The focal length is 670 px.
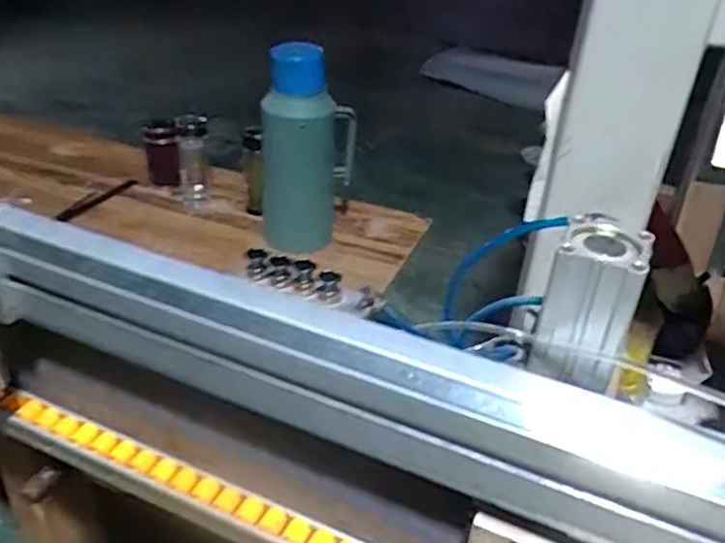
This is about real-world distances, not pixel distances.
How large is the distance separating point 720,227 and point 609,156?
6.632ft

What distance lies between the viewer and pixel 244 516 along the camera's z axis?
71.4cm

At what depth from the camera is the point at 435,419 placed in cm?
51.5

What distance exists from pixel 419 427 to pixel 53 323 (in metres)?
0.394

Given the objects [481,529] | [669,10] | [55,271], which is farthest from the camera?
[669,10]

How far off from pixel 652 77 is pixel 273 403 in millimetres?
580

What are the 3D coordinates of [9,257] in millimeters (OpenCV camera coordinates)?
(-339, -13, 640)

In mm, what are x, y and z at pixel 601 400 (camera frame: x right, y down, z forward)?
(180, 98, 503)

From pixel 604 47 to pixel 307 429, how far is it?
559 mm

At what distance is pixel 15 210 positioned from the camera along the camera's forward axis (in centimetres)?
67.4

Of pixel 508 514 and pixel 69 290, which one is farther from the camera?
pixel 69 290

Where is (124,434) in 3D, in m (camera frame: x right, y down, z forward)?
(-0.276, 0.190, 0.775)

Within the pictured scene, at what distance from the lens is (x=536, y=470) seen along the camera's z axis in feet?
1.640

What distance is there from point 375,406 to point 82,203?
1.205m

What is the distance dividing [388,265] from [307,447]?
0.795 metres

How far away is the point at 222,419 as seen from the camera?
2.227 ft

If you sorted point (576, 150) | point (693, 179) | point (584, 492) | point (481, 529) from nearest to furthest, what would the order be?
point (584, 492)
point (481, 529)
point (576, 150)
point (693, 179)

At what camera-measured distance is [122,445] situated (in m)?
0.775

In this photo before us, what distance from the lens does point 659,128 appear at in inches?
31.57

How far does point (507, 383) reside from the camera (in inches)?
20.46

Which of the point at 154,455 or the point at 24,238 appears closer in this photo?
the point at 24,238

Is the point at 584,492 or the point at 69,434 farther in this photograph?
the point at 69,434

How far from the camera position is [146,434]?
0.764 meters
